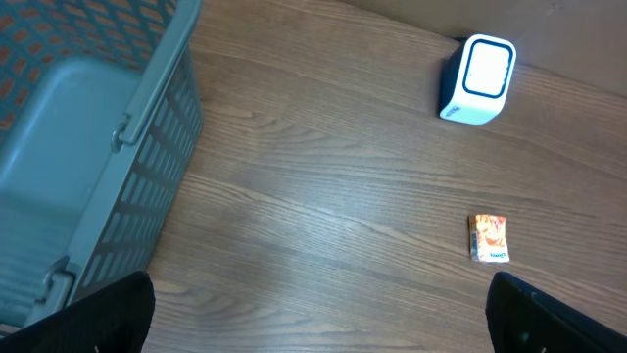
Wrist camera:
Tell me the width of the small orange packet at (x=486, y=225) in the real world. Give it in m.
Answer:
0.054m
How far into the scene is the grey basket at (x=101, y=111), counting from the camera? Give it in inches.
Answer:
18.6in
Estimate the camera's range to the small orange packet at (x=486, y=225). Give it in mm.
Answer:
510mm
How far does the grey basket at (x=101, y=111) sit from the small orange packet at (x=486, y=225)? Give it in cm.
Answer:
62.4cm
